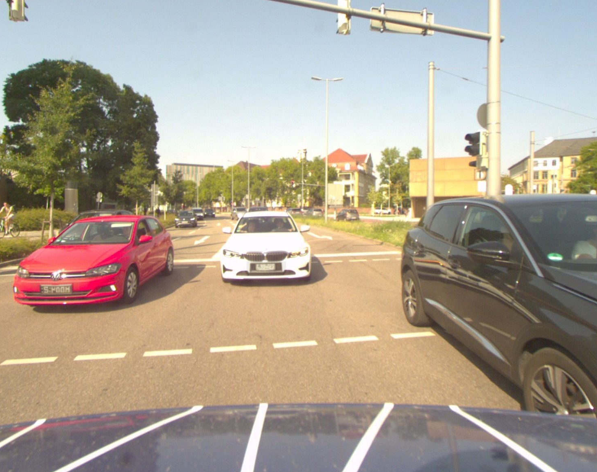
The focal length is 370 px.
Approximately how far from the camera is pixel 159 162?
4614cm

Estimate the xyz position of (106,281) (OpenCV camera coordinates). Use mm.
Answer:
(-3064, 711, 5640)

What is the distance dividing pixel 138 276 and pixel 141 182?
21.9m

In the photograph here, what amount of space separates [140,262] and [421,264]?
15.5 ft

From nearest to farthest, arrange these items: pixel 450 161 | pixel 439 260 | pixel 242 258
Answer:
pixel 439 260, pixel 242 258, pixel 450 161

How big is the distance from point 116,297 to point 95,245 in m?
2.45

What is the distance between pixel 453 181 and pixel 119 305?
1861 inches

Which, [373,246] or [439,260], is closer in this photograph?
[439,260]

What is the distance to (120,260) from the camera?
5833 mm

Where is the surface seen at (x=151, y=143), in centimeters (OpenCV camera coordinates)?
(-1770, -1094, 4216)

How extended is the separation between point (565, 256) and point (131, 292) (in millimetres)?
5796

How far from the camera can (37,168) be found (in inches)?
521

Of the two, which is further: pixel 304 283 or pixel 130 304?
pixel 304 283

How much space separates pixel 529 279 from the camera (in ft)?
9.28

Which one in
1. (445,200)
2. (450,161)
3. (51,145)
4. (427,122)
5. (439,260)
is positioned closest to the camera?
(439,260)

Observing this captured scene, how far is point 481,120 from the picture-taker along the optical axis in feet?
28.9

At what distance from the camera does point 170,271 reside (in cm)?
862

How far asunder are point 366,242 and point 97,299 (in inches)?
490

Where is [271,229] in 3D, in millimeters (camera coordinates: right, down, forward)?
(-814, -205, 10513)

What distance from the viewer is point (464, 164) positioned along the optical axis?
46482 mm

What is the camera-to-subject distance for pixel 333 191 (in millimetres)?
28792

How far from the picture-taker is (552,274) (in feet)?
12.5
